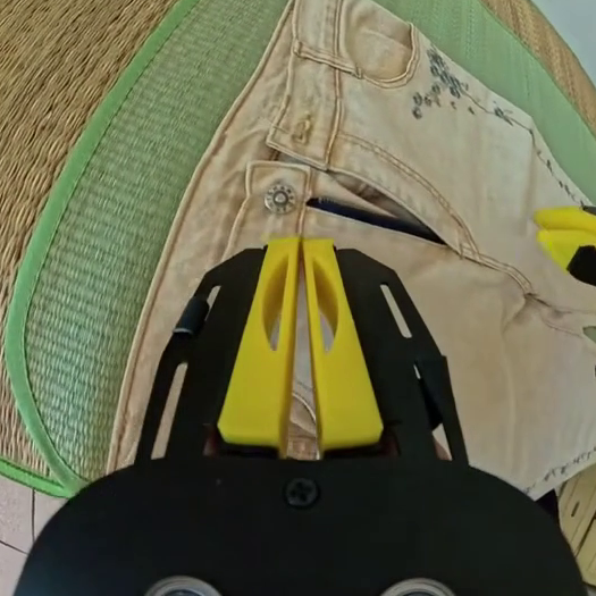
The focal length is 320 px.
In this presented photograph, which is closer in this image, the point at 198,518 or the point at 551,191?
the point at 198,518

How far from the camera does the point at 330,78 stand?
0.722ft

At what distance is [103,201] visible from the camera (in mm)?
175

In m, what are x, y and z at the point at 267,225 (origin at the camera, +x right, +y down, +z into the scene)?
(-0.020, -0.047, 0.202)

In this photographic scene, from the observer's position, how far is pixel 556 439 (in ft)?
1.14

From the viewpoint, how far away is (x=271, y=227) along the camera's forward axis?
202 mm

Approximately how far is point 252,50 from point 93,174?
6.33 inches

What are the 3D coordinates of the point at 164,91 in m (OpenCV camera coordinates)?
(-0.099, -0.145, 0.186)

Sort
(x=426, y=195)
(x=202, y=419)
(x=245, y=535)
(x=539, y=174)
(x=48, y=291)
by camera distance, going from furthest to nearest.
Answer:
(x=539, y=174) > (x=426, y=195) > (x=48, y=291) > (x=202, y=419) > (x=245, y=535)

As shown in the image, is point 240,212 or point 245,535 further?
point 240,212

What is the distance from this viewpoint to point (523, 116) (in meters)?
0.33

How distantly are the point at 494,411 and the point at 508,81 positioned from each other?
1.527ft

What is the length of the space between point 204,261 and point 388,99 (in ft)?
0.71

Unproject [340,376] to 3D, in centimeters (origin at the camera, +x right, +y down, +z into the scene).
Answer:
(1.0, 1.9, 7.7)

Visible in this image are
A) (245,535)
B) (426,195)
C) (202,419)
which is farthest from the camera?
(426,195)

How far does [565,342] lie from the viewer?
0.35 m

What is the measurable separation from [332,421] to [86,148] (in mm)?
218

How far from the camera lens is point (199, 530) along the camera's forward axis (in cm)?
4.7

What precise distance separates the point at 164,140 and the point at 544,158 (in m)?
0.52

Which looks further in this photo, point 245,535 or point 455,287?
point 455,287

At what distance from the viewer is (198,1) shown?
189mm

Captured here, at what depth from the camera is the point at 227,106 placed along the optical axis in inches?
7.99

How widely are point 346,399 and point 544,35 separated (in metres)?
0.91
